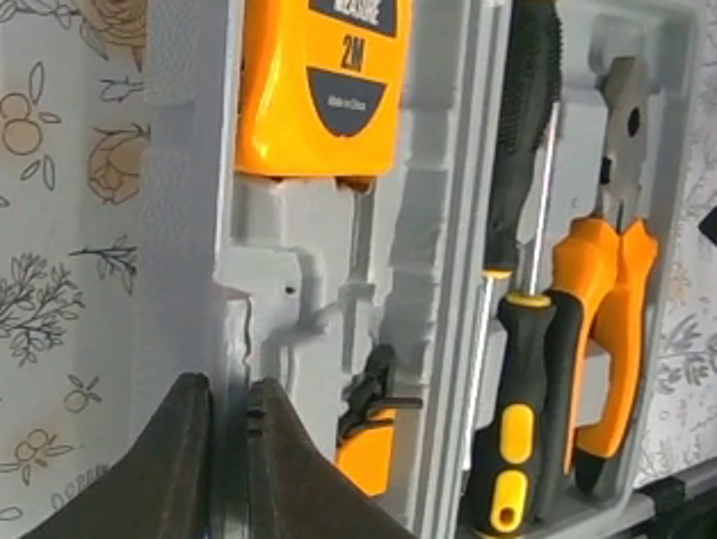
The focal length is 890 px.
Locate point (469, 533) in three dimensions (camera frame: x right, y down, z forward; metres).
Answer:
(0.037, 0.090, 0.309)

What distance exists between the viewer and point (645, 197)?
0.339 m

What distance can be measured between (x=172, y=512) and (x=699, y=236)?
0.371m

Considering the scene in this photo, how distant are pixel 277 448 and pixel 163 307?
4.7 centimetres

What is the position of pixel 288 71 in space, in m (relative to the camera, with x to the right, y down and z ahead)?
(-0.012, -0.034, 0.154)

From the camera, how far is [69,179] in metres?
0.194

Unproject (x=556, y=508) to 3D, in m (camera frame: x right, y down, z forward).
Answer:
(0.071, 0.087, 0.334)

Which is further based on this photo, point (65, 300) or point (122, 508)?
point (65, 300)

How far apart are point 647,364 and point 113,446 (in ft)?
0.744

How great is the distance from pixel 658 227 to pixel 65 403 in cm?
23.4

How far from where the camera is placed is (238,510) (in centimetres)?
13.4

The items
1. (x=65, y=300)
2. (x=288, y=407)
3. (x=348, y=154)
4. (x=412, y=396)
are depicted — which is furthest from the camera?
(x=412, y=396)

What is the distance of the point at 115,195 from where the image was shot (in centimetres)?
20.3

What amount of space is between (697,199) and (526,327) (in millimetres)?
153

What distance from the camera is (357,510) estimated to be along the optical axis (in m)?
0.090

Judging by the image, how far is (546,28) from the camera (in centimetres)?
26.1

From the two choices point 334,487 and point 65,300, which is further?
point 65,300

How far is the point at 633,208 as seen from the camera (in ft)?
1.078

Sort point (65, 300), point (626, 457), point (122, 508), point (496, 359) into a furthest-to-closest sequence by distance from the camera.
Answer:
1. point (626, 457)
2. point (496, 359)
3. point (65, 300)
4. point (122, 508)

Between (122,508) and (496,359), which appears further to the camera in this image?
(496,359)

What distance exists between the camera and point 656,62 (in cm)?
33.8

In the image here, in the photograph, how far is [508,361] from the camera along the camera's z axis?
0.297 m

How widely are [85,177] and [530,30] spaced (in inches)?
5.27
